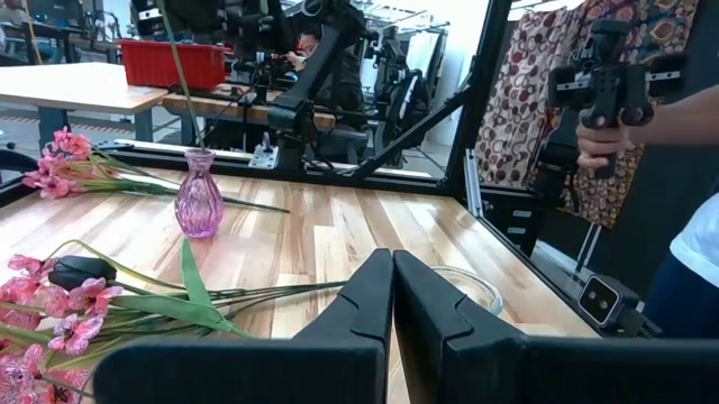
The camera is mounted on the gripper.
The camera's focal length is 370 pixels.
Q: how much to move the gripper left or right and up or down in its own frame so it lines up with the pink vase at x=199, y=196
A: 9 inches to the left / 4 inches down.
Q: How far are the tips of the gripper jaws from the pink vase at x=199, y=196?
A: ~16 inches.
